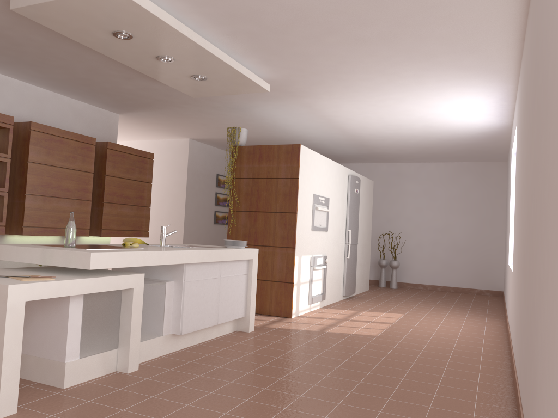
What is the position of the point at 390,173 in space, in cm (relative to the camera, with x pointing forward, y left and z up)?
(985, -227, 72)

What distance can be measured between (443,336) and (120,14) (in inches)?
162

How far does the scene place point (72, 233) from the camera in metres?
3.15

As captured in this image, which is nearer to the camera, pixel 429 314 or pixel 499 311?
pixel 429 314

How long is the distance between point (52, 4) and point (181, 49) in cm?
97

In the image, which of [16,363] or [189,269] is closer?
[16,363]

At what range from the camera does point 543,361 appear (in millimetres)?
1607

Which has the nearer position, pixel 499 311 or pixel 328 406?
pixel 328 406

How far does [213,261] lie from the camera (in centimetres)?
399

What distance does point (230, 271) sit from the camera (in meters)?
4.33

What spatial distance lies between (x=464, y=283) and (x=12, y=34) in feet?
26.9

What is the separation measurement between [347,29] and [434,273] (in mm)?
6813

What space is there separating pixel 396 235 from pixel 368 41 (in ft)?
21.1

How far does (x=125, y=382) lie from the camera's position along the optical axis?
2970mm

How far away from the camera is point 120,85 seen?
17.5 ft

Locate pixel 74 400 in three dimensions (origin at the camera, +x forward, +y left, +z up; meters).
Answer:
(2.62, 1.11, -1.04)

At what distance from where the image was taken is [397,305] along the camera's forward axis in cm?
698

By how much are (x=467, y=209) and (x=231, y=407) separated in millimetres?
7685

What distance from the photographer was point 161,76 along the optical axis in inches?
177

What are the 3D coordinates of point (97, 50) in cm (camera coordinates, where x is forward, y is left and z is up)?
(390, 147, 128)

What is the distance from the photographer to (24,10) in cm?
321

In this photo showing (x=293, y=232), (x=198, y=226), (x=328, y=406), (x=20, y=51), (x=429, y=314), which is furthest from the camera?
(x=198, y=226)

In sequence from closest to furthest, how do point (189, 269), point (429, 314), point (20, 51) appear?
point (189, 269) < point (20, 51) < point (429, 314)
